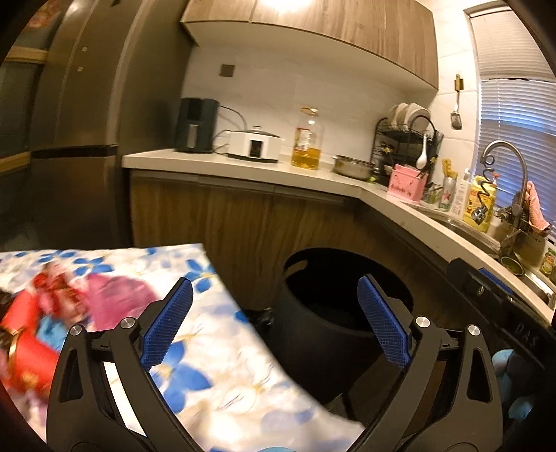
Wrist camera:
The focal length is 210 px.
quick q: the point at x=296, y=209 under 160 cm from the cam?
A) No B) Yes
B
Estimate the camera's range to the point at x=325, y=163.
A) 132.4 cm B) 62.3 cm C) 597.5 cm D) 281.3 cm
A
Which of these is closer to the viewer: the point at x=234, y=257 or the point at x=301, y=86?
A) the point at x=234, y=257 B) the point at x=301, y=86
A
Of the point at x=179, y=135 and the point at x=149, y=212, which has the smaller depth?
A) the point at x=179, y=135 B) the point at x=149, y=212
B
In this picture, how far from the camera is the point at x=373, y=69?
A) 149.9 cm B) 62.6 cm C) 96.8 cm
C
